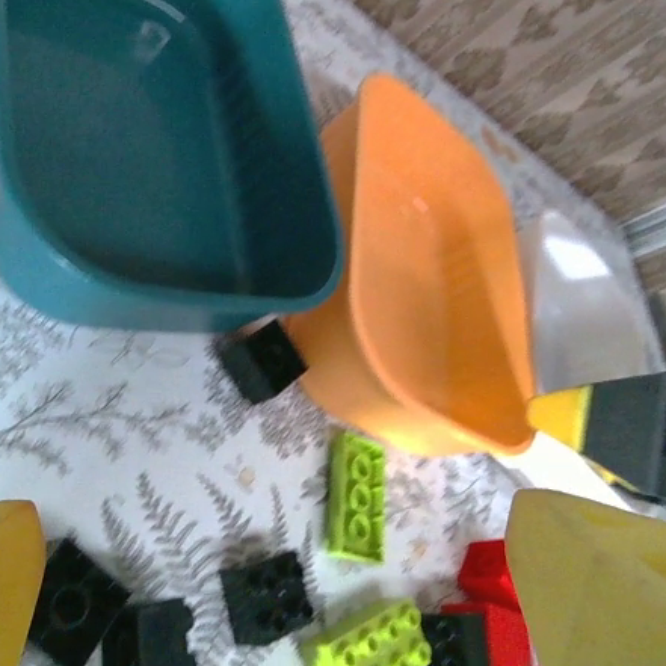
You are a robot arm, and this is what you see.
The physical width of the lego @ 266,601 comes out to 0.034 m.
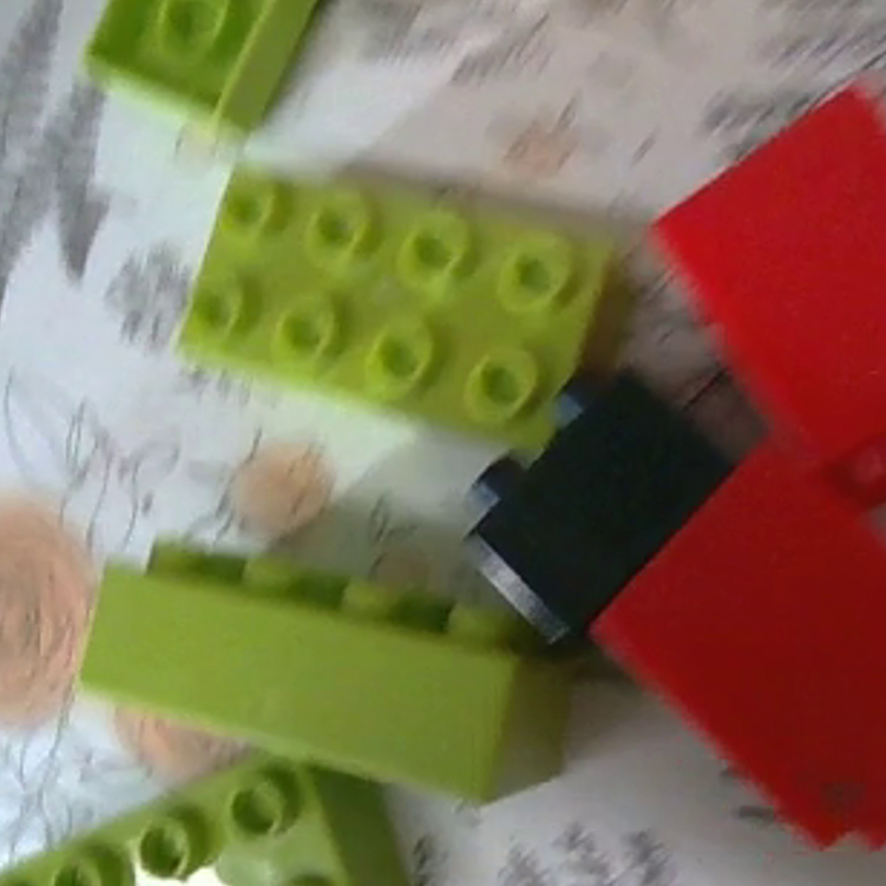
The physical width of the eight-stud lime brick @ 412,300 comes out to 0.031 m.
